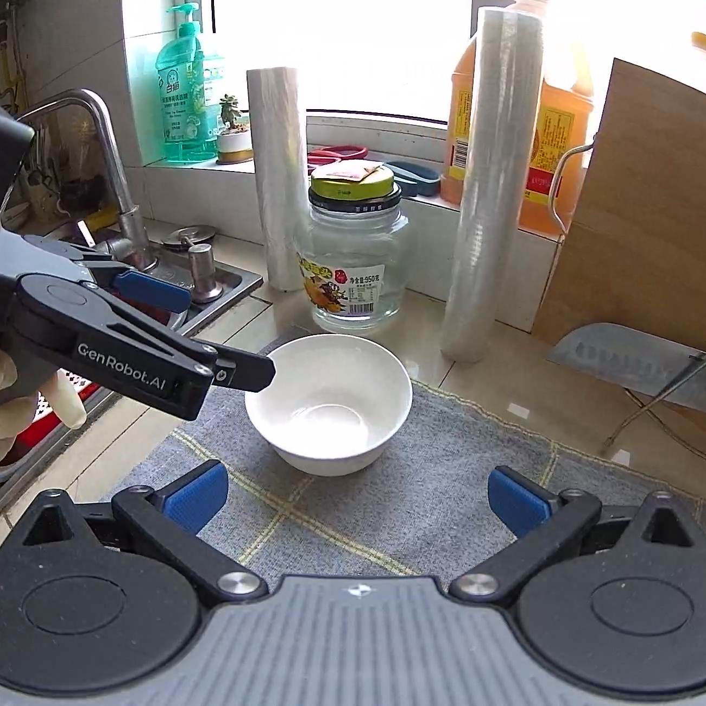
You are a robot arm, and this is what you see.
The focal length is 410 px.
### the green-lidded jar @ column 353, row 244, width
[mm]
103

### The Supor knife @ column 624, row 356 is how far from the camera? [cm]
26.3

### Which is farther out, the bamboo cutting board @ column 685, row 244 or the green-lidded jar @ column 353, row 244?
green-lidded jar

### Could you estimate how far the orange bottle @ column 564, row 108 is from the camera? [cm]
25.5

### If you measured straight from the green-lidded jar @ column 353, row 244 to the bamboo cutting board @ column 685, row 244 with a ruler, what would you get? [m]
0.272

